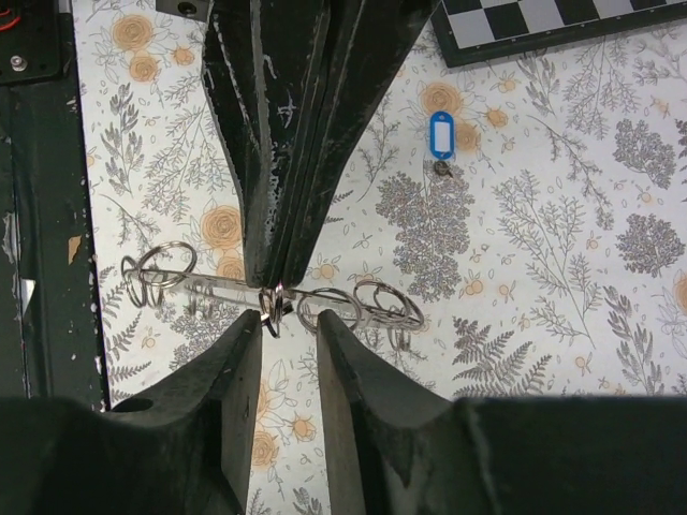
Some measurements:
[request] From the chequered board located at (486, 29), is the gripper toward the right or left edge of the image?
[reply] left
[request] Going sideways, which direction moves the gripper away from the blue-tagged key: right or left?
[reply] left
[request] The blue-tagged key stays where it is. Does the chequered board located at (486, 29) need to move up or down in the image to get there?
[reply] down
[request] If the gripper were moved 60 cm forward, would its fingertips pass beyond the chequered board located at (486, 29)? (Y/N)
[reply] Y
